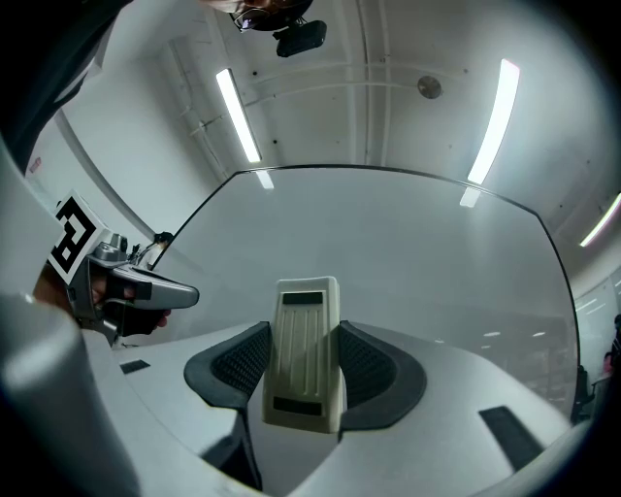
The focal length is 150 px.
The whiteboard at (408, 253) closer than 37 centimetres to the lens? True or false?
True.
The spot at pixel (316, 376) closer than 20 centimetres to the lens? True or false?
True.
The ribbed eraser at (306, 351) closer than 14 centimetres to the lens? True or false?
True.
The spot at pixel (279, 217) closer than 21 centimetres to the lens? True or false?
False.
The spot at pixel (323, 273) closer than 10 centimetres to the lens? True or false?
False.
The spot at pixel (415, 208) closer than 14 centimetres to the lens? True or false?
False.
